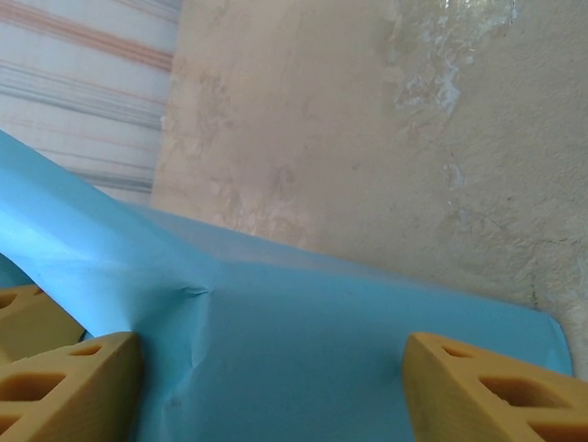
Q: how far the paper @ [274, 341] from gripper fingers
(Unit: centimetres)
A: Right now, the paper @ [274, 341] is 0.7 centimetres from the gripper tips.
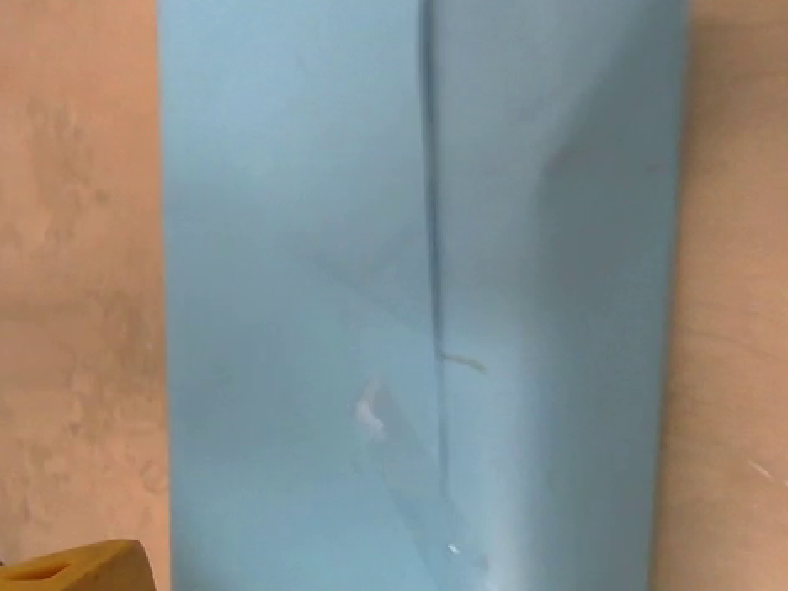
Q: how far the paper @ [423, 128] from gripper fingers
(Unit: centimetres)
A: Right now, the paper @ [423, 128] is 9.3 centimetres from the gripper tips.
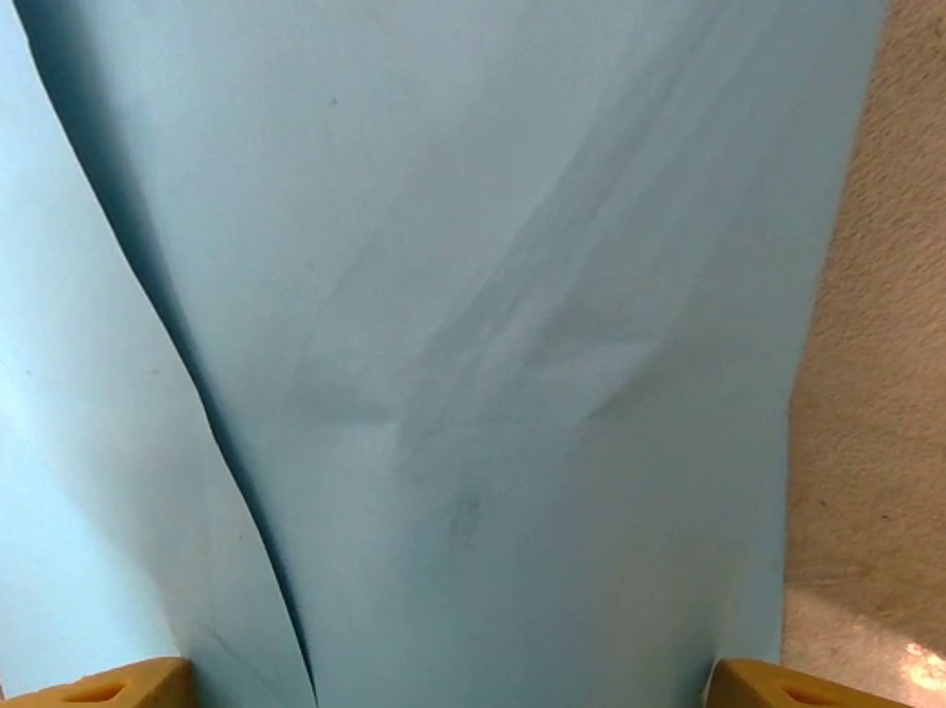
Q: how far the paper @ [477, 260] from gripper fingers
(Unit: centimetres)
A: Right now, the paper @ [477, 260] is 5.5 centimetres from the gripper tips.
